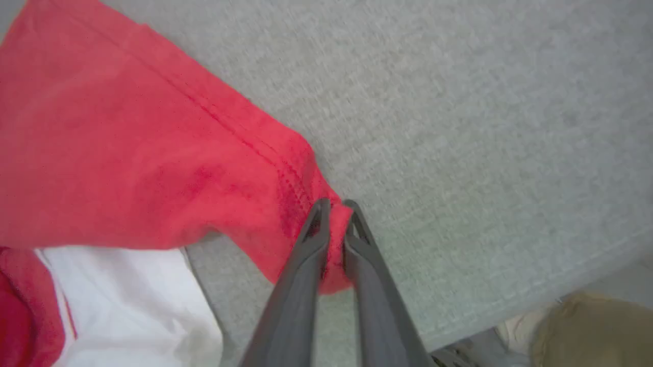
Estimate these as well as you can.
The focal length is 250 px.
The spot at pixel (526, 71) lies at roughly 115 mm from the camera.
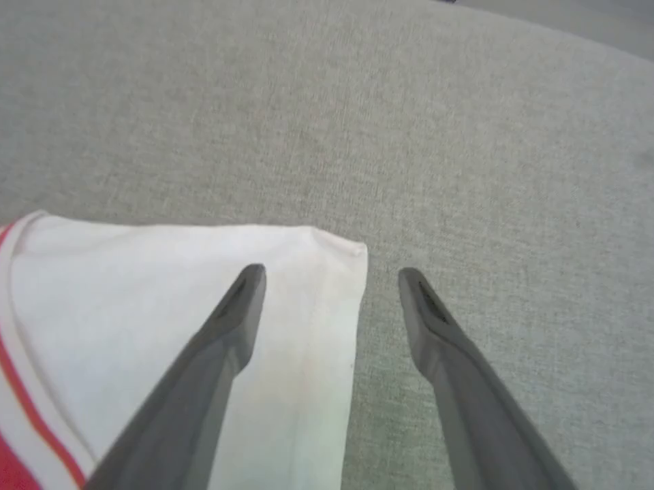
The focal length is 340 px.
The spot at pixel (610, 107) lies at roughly 202 mm from the camera.
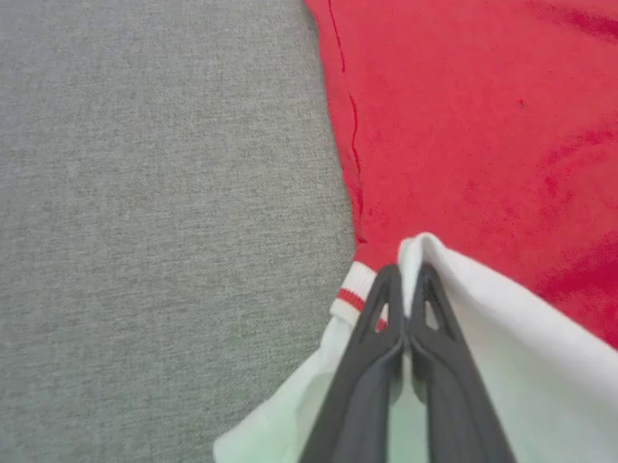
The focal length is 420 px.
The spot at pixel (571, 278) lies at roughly 125 mm from the camera.
